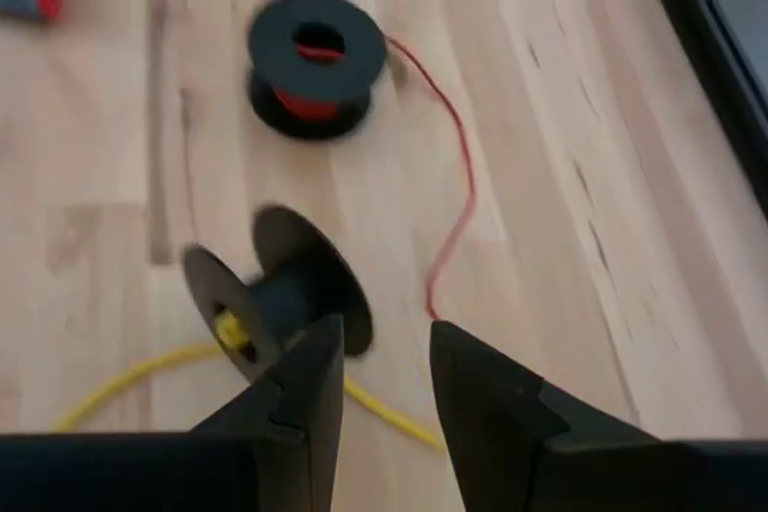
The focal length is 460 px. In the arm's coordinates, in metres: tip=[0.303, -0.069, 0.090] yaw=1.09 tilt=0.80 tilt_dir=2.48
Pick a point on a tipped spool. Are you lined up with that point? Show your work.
Tipped spool: pixel (273, 297)
Going straight down, the gripper lands at: (332, 391)
Offset right in the image: about -0.028 m
Offset up in the image: about 0.021 m
Image right, in the arm's axes = (cos(yaw), sin(yaw)) = (cos(1.09), sin(1.09)) = (0.462, 0.887)
Image up, in the arm's axes = (-sin(yaw), cos(yaw)) = (-0.887, 0.462)
Move = offset right * image right + offset up * image up = -0.028 * (0.462, 0.887) + 0.021 * (-0.887, 0.462) = (-0.032, -0.015) m
Goal = tip + move = (0.303, -0.069) + (-0.032, -0.015) = (0.271, -0.084) m
Distance to move = sqrt((-0.032)^2 + (-0.015)^2) = 0.035 m
Lined up (within 0.02 m)? 0.035 >= 0.02, so no
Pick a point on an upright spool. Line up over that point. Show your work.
Upright spool: pixel (313, 64)
Going straight down, the gripper lands at: (332, 391)
Offset right in the image: about -0.017 m
Offset up in the image: about 0.139 m
Image right, in the arm's axes = (cos(yaw), sin(yaw)) = (cos(1.09), sin(1.09)) = (0.462, 0.887)
Image up, in the arm's axes = (-sin(yaw), cos(yaw)) = (-0.887, 0.462)
Move = offset right * image right + offset up * image up = -0.017 * (0.462, 0.887) + 0.139 * (-0.887, 0.462) = (-0.131, 0.049) m
Goal = tip + move = (0.303, -0.069) + (-0.131, 0.049) = (0.172, -0.020) m
Distance to move = sqrt((-0.131)^2 + 0.049^2) = 0.140 m
Already lined up (within 0.02 m)? 0.140 >= 0.02, so no
